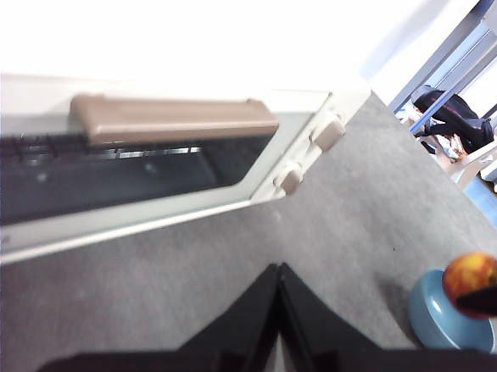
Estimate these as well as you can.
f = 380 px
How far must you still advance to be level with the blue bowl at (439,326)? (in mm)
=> 257 mm
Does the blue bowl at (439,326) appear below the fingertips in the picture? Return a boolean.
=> true
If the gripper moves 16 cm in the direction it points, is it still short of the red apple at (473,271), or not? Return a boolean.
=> true
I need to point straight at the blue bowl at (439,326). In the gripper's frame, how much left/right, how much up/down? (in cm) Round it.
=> right by 19 cm, down by 23 cm
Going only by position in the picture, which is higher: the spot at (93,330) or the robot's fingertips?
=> the robot's fingertips
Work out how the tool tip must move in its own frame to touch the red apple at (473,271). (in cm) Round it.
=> right by 22 cm, down by 16 cm, forward by 27 cm
